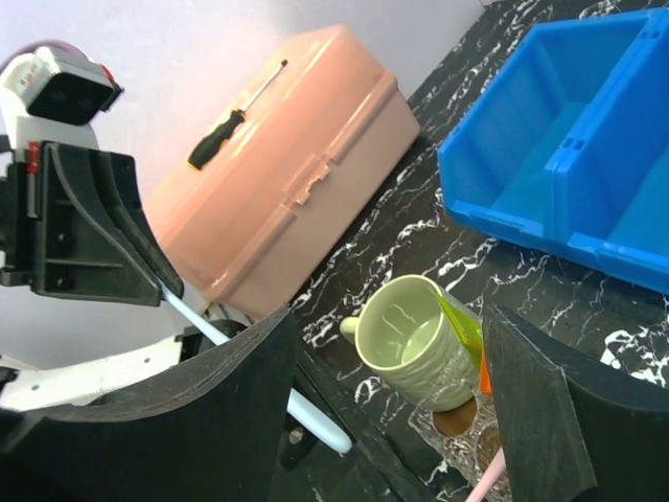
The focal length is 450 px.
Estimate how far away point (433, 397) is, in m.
0.342
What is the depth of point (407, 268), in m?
0.591
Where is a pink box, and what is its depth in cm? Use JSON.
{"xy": [253, 214], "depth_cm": 61.1}
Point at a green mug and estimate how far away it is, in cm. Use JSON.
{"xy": [400, 334], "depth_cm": 45.5}
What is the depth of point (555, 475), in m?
0.087
